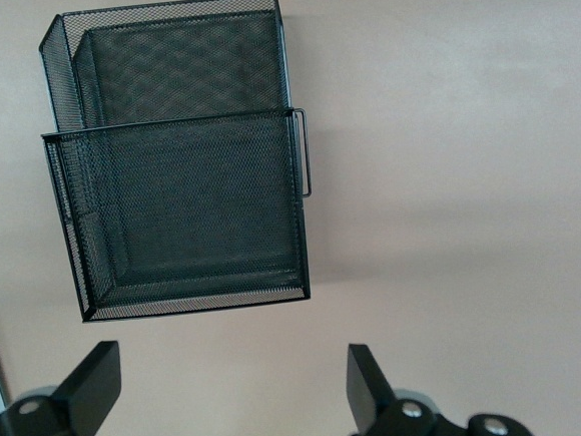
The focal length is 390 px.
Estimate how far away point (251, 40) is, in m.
0.502
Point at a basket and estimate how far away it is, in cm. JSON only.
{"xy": [196, 95], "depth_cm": 51.3}
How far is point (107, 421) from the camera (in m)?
0.609
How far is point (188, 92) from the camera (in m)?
0.513
